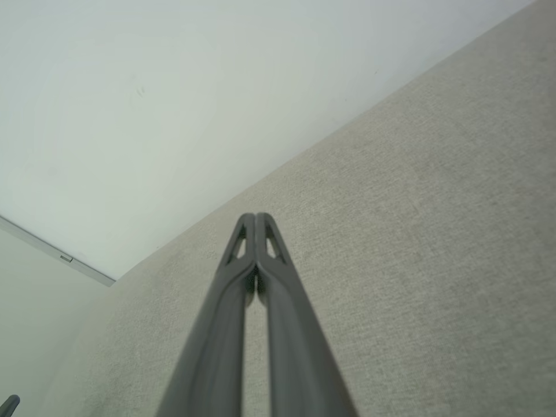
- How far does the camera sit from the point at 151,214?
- Its depth is about 78.5 cm.
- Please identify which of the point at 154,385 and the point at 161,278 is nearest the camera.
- The point at 154,385 is nearer.
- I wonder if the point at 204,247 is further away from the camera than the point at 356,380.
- yes
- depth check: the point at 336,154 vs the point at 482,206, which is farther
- The more distant is the point at 336,154.
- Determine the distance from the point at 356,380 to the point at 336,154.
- About 27.0 cm, straight-line.
